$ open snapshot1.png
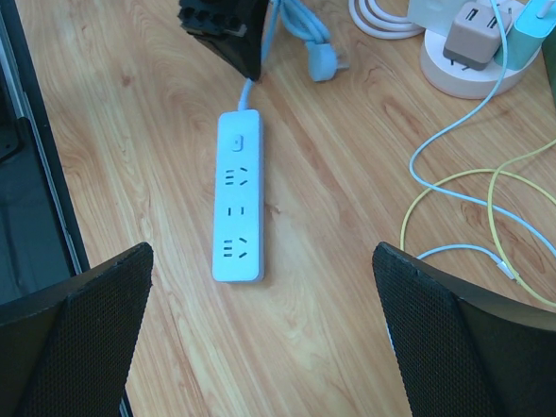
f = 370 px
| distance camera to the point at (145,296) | 5.6in |
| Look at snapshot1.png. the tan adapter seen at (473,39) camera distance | 12.1in |
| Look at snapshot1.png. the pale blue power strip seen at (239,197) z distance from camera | 13.8in |
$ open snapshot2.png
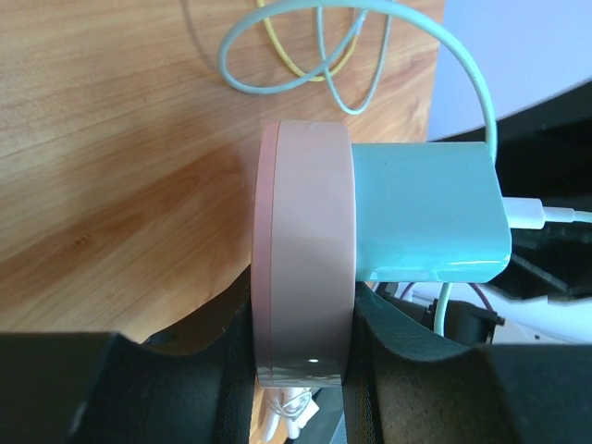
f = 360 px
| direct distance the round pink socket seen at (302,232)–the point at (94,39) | 3.1in |
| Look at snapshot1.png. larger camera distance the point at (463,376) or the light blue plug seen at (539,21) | the light blue plug seen at (539,21) |
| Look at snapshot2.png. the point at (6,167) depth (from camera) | 3.4in |
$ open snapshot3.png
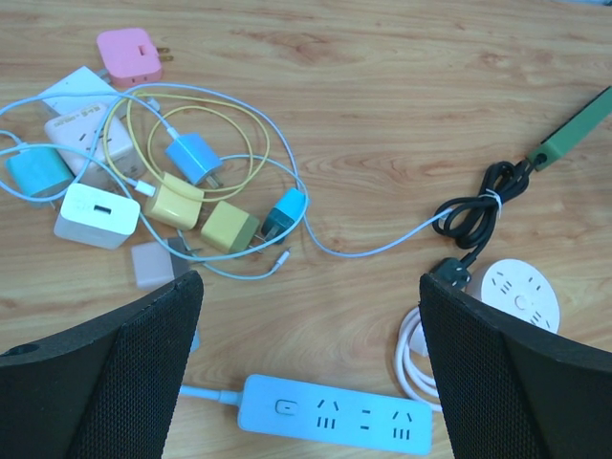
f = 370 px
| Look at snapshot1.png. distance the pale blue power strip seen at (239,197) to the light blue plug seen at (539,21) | 11.3in |
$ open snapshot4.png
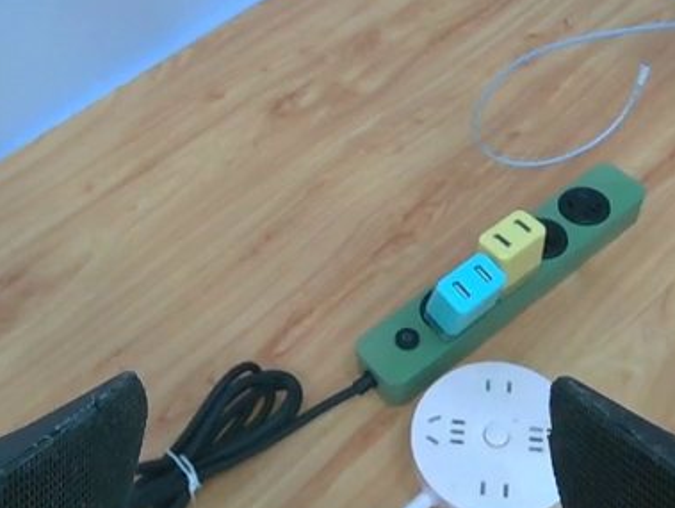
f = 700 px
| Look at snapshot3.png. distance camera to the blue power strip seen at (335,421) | 12.4in |
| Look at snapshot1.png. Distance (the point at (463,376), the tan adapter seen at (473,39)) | 12.2in |
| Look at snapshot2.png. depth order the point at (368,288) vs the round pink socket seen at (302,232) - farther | the point at (368,288) |
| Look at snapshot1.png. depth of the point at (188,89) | 17.0in |
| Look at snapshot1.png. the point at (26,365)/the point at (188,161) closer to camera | the point at (26,365) |
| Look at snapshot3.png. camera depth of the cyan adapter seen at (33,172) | 12.8in |
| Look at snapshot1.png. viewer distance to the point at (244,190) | 13.9in |
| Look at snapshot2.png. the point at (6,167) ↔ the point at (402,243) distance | 4.0in |
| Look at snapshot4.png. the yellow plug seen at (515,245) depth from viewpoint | 16.8in |
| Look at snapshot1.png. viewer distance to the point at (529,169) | 13.0in |
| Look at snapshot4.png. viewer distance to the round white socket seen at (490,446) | 15.5in |
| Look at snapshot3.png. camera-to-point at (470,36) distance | 23.2in |
